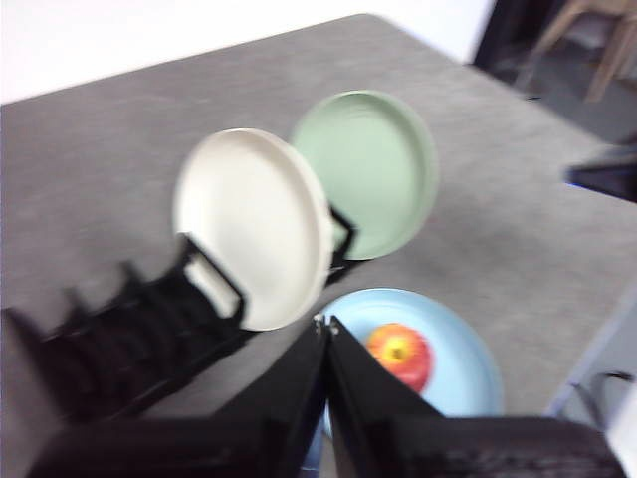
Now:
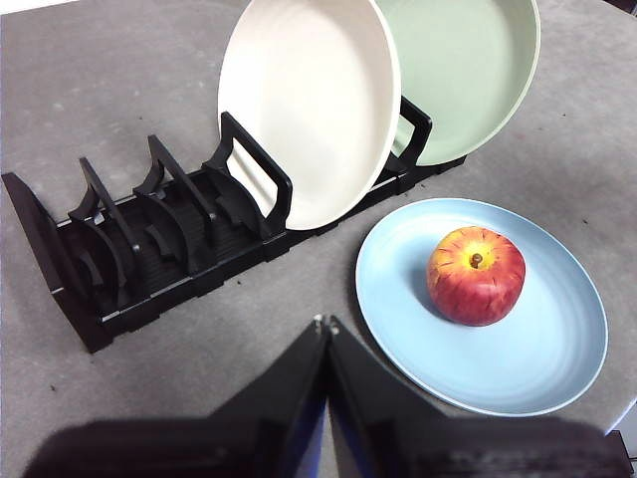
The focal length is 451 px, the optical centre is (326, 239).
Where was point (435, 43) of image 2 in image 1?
[359, 158]
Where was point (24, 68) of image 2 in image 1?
out of view
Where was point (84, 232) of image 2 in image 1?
[69, 344]
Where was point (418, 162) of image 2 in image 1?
[353, 257]
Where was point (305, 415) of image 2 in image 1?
on the gripper
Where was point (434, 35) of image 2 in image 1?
[357, 151]
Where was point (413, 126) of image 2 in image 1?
[347, 230]
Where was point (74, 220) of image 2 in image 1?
[61, 334]
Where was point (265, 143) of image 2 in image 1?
[222, 251]
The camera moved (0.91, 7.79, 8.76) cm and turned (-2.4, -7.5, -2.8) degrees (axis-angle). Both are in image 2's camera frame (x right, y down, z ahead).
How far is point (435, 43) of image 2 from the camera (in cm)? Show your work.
In image 1: (359, 158)
Lens distortion: small
With the camera's turn undone = (359, 158) rotated by (2.4, 7.5, 2.8) degrees = (424, 140)
Parallax in y = 140 - 43 = 97 px
Pixels from centre = 140 - 239 = -99 px
Depth = (focal length * move down - pixels from centre * move ahead) / parallax = (451 * 7.79 - (-99) * 8.76) / 97 = (3513.29 - (-867.24)) / 97 = 4380.53 / 97 = 45.2 cm
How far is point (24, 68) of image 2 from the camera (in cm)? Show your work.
In image 1: out of view, so can't triangulate
Estimated depth: about 54.2 cm
